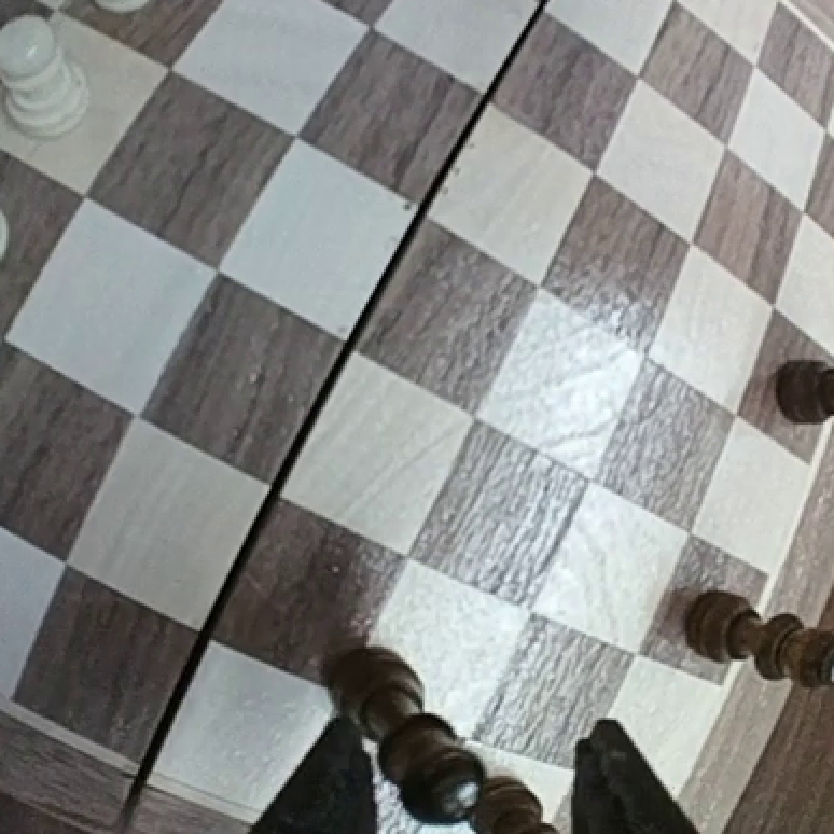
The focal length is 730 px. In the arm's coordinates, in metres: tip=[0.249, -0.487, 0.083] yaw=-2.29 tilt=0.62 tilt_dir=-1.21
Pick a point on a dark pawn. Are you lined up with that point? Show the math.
Dark pawn: at (723, 626)
Going straight down, the gripper lands at: (475, 752)
Offset right in the image ≈ 0.071 m
Offset up in the image ≈ 0.004 m
Image right, in the arm's axes = (cos(yaw), sin(yaw)) = (cos(-2.29), sin(-2.29)) = (-0.659, -0.752)
Image up, in the arm's axes = (-sin(yaw), cos(yaw)) = (0.752, -0.659)
Move = offset right × image right + offset up × image up = 0.071 × (-0.659, -0.752) + 0.004 × (0.752, -0.659) = (-0.044, -0.056) m
New position = tip + move = (0.249, -0.487) + (-0.044, -0.056) = (0.205, -0.543) m
Distance to move = √((-0.044)² + (-0.056)²) = 0.071 m
Lined up (within 0.02 m)? 0.071 ≥ 0.02, so no
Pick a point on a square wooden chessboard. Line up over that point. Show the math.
Square wooden chessboard: at (436, 231)
Going straight down, the gripper lands at: (475, 752)
Offset right in the image ≈ 0.005 m, ignoring height (the point only appears left of the landing spot because of the viewpoint)
Offset up in the image ≈ 0.087 m
Image right, in the arm's axes = (cos(yaw), sin(yaw)) = (cos(-2.29), sin(-2.29)) = (-0.659, -0.752)
Image up, in the arm's axes = (-sin(yaw), cos(yaw)) = (0.752, -0.659)
Move = offset right × image right + offset up × image up = 0.005 × (-0.659, -0.752) + 0.087 × (0.752, -0.659) = (0.062, -0.061) m
New position = tip + move = (0.249, -0.487) + (0.062, -0.061) = (0.311, -0.548) m
Distance to move = √(0.062² + (-0.061)²) = 0.087 m
Lined up already (within 0.02 m)? 0.087 ≥ 0.02, so no
